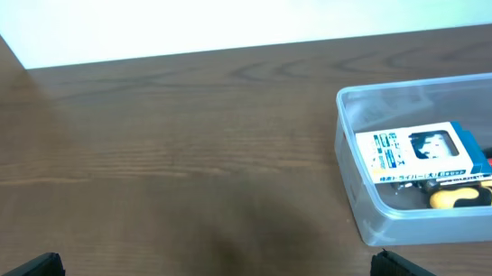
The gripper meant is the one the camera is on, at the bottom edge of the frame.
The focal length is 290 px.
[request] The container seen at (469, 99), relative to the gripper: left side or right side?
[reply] right
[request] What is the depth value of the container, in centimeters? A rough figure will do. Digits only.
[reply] 38
